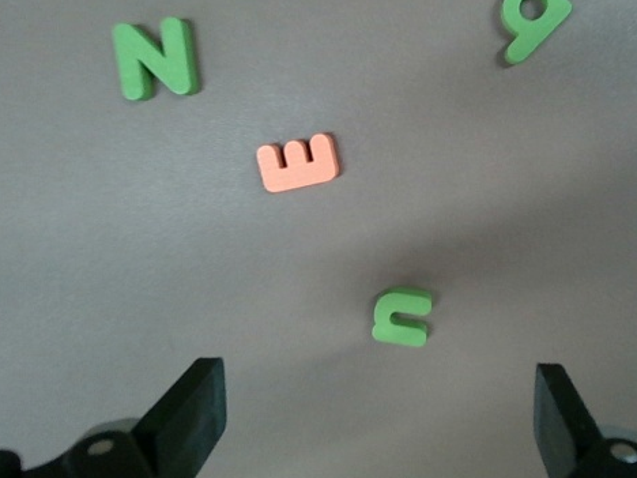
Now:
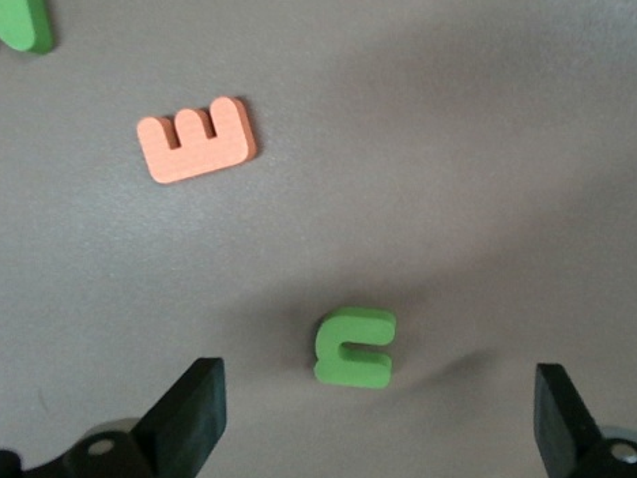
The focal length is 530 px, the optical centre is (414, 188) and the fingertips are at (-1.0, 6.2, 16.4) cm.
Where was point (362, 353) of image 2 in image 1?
[407, 320]
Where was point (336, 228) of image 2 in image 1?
[393, 229]
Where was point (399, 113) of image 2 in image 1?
[443, 149]
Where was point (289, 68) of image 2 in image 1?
[365, 114]
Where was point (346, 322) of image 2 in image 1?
[396, 297]
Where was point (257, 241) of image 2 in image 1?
[335, 237]
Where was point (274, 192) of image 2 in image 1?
[349, 202]
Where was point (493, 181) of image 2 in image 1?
[509, 201]
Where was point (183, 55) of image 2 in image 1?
[290, 100]
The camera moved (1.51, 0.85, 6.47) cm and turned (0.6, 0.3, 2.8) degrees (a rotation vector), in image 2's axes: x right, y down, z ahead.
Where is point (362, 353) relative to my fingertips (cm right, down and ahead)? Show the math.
In image 1: (407, 320)
Lens distortion: small
With the camera's turn undone = (407, 320) rotated by (-0.6, -0.3, -2.8) degrees = (411, 326)
Parallax in x = 411 − 362 = 49 px
Pixels from centre = 411 − 414 = -3 px
Depth = (focal length × move right − pixels from centre × move ahead) / parallax = (530 × 1.51 − (-3) × 6.47) / 49 = (800.3 − (-19.41)) / 49 = 819.71 / 49 = 16.7 cm
Right of the camera = (x − centre x) × depth / focal length = (362 − 414) × 16.7 / 530 = -1.6 cm
Down from the camera = (y − centre y) × depth / focal length = (353 − 188) × 16.7 / 530 = 5.2 cm
From the fingertips = (right, down, depth) − fingertips = (-1.6, 5.2, 16.7) − (-1.0, 6.2, 16.4) = (-0.6, -1.0, 0.3) cm
Between the fingers? yes
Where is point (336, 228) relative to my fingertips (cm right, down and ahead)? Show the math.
In image 1: (393, 229)
Lens distortion: small
With the camera's turn undone = (393, 229) rotated by (-0.6, -0.3, -2.8) degrees = (392, 236)
Parallax in x = 392 − 336 = 56 px
Pixels from centre = 392 − 414 = -22 px
Depth = (focal length × move right − pixels from centre × move ahead) / parallax = (530 × 1.51 − (-22) × 6.47) / 56 = (800.3 − (-142.34)) / 56 = 942.64 / 56 = 16.8 cm
Right of the camera = (x − centre x) × depth / focal length = (336 − 414) × 16.8 / 530 = -2.5 cm
Down from the camera = (y − centre y) × depth / focal length = (228 − 188) × 16.8 / 530 = 1.3 cm
From the fingertips = (right, down, depth) − fingertips = (-2.5, 1.3, 16.8) − (-1.0, 6.2, 16.4) = (-1.5, -4.9, 0.4) cm
Between the fingers? no
